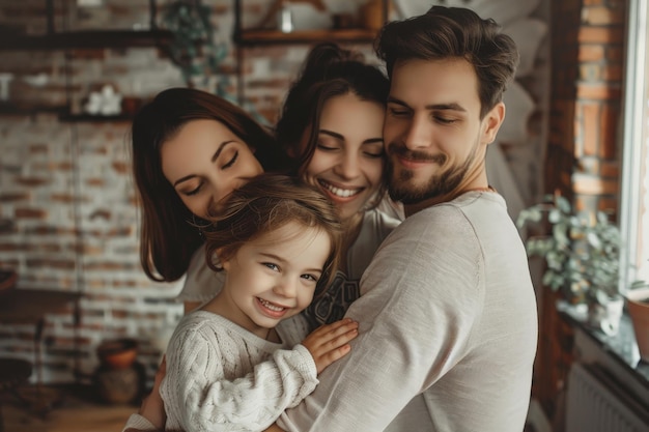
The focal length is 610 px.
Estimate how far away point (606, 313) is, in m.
2.596
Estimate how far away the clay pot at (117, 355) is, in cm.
423.2
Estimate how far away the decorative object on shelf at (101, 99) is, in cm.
424.2
